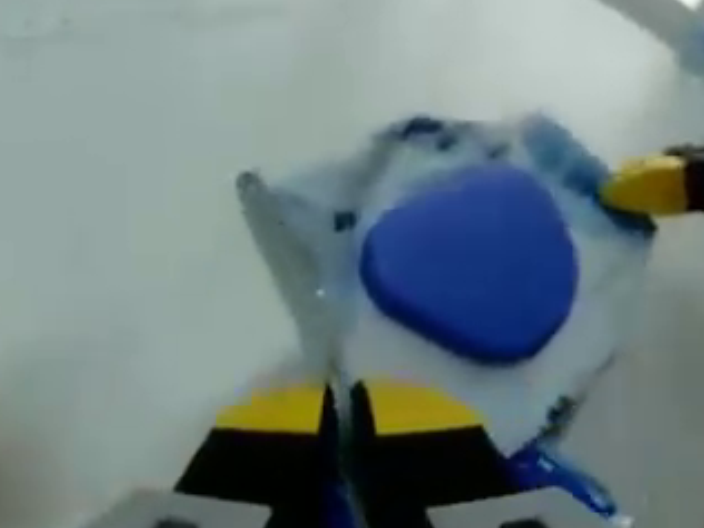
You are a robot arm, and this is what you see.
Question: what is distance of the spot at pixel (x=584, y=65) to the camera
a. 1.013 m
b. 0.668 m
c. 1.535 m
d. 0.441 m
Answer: b

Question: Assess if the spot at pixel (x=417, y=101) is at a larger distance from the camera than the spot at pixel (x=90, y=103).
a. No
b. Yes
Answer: b

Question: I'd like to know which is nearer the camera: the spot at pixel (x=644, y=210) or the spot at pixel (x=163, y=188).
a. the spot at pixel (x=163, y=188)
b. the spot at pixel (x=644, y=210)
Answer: b

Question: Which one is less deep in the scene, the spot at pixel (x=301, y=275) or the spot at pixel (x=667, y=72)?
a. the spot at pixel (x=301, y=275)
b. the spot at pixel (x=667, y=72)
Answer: a

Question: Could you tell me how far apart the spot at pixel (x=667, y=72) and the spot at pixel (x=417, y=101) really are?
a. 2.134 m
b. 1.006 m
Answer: b

